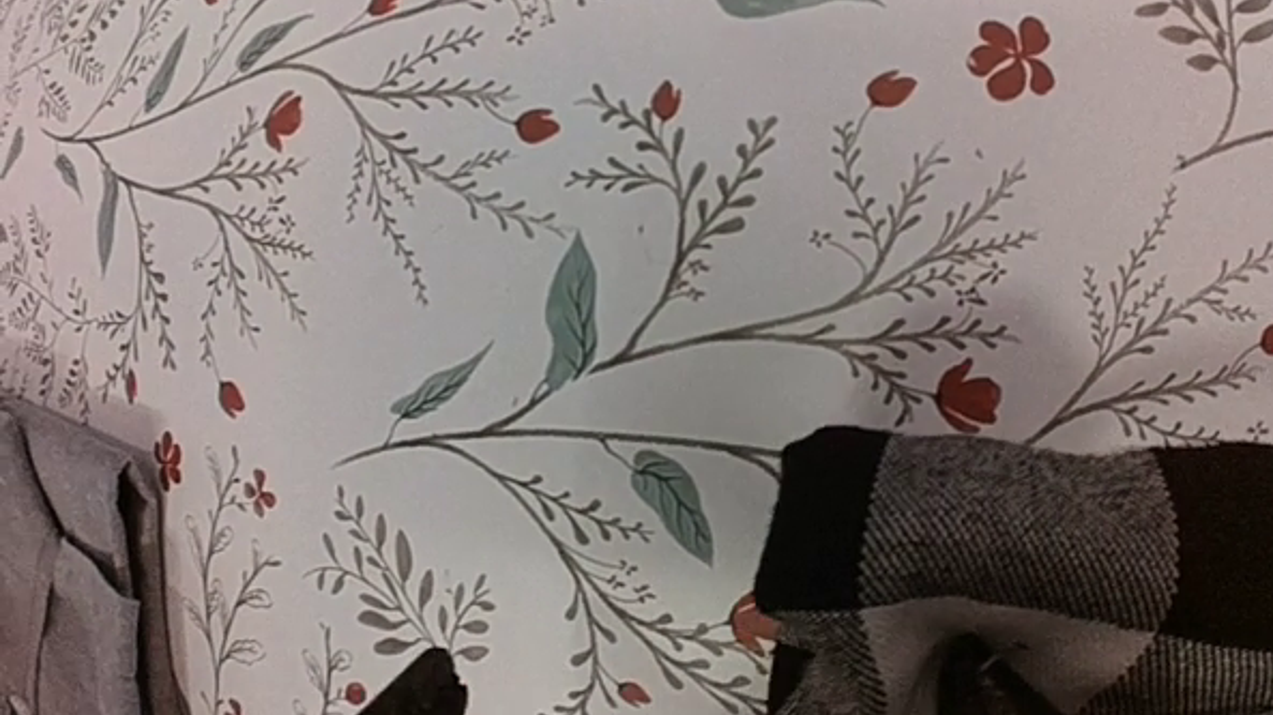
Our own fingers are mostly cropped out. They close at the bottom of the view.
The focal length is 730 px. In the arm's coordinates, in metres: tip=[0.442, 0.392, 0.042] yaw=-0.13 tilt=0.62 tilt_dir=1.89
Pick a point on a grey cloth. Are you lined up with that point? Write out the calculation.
Grey cloth: at (78, 550)
Spot straight below the gripper: (750, 619)
Offset right in the picture ~ -0.204 m
Offset up in the picture ~ -0.011 m (measured parallel to the ground, though from here the point appears above the landing spot)
Picture right, in the arm's axes = (cos(yaw), sin(yaw)) = (cos(-0.13), sin(-0.13)) = (0.992, -0.130)
Picture up, in the arm's axes = (-sin(yaw), cos(yaw)) = (0.130, 0.992)
Move = offset right * picture right + offset up * picture up = -0.204 * (0.992, -0.130) + (-0.011) * (0.130, 0.992) = (-0.204, 0.016) m
Target = tip + move = (0.442, 0.392) + (-0.204, 0.016) = (0.238, 0.408) m
Distance to move = sqrt((-0.204)**2 + 0.016**2) = 0.205 m
Lined up (within 0.02 m)? 0.205 >= 0.02, so no
